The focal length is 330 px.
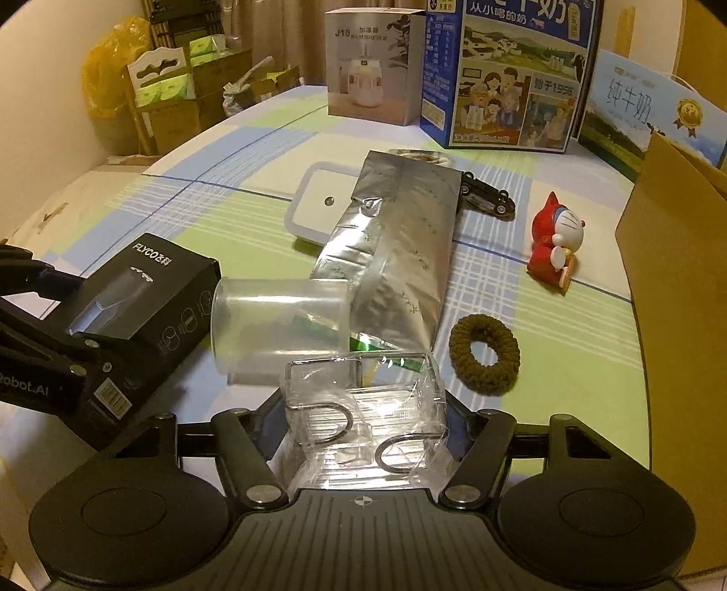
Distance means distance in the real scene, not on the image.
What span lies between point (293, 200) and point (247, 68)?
129.4 centimetres

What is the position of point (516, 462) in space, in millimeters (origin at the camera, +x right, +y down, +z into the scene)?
(74, 71, 141)

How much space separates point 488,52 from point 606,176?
26.9 cm

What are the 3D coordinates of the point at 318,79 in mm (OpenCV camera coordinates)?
(-216, -1164, 1384)

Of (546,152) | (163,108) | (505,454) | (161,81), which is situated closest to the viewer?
(505,454)

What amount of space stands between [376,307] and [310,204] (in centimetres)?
10.6

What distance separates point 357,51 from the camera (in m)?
0.382

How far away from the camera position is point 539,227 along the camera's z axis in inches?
9.51

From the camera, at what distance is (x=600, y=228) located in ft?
0.974

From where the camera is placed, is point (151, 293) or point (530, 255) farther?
point (530, 255)

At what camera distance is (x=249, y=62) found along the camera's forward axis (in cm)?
105.9

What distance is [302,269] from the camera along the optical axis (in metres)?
0.247

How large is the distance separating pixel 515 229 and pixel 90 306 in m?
0.336

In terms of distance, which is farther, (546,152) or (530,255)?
(546,152)

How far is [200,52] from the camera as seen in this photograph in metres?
0.995

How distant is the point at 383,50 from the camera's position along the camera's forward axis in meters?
0.368

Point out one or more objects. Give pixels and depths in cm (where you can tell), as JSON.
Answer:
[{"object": "clear plastic case", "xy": [364, 400]}, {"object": "white square nightlight", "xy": [318, 205], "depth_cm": 24.6}]

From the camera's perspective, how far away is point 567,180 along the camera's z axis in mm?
364
